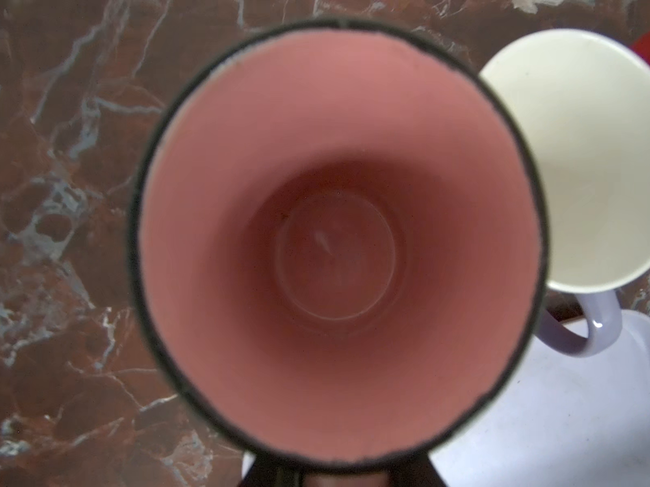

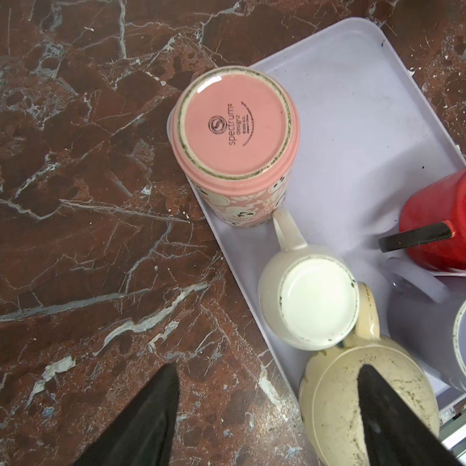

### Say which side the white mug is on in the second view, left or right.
right

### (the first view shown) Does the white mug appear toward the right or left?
right

